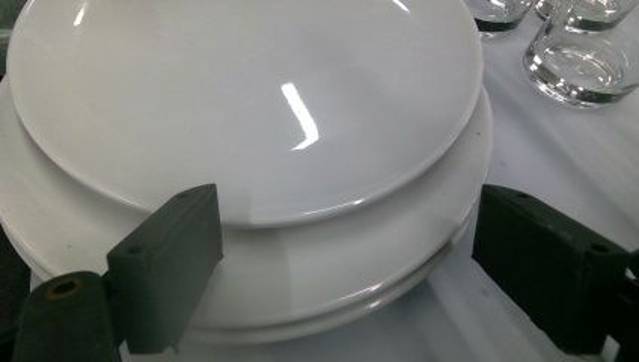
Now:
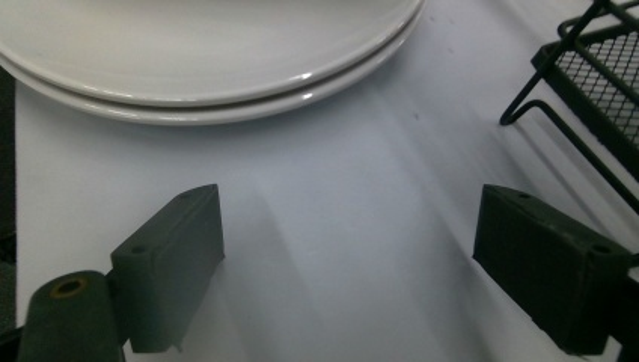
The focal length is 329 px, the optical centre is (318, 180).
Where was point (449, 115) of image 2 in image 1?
hidden
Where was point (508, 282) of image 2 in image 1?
on the gripper
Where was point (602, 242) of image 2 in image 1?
on the gripper
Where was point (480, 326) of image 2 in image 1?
out of view
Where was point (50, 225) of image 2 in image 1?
out of view
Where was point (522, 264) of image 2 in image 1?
on the gripper
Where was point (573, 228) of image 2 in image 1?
on the gripper
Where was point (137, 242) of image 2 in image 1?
on the gripper
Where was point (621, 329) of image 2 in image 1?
on the gripper
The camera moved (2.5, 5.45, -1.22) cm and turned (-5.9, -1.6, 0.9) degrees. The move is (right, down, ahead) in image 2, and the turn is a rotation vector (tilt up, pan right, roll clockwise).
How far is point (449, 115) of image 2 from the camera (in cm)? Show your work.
Same point in image 1: hidden, so can't triangulate
Depth: about 13.5 cm
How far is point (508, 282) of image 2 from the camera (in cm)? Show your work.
Same point in image 1: it moves with the camera, so can't triangulate
Depth: about 7.5 cm
